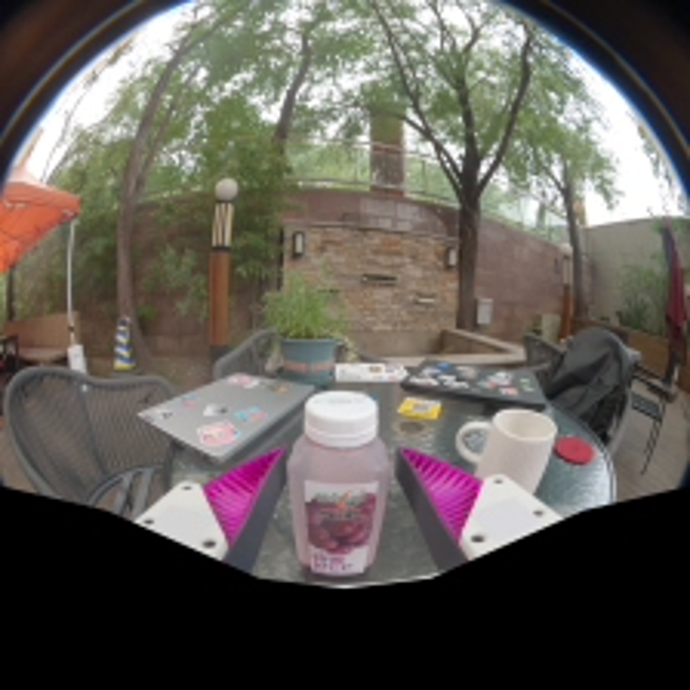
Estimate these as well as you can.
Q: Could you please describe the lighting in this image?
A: Natural daylight with a bright, pale sky.
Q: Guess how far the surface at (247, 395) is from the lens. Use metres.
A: 0.51 m.
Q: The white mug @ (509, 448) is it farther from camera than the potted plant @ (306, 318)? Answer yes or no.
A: No.
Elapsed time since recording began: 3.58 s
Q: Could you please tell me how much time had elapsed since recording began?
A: The elapsed time since recording began was 3.58 s.
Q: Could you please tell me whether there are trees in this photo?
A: Yes, there are trees.
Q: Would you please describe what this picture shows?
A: A gripper is positioned around a plastic bottle with a white cap on an outdoor patio table, with sticker-covered laptops, a mug and a potted plant nearby and trees and a stone wall behind.
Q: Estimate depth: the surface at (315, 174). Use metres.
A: 3.03 m.
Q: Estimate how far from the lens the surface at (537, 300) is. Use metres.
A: 4.23 m.
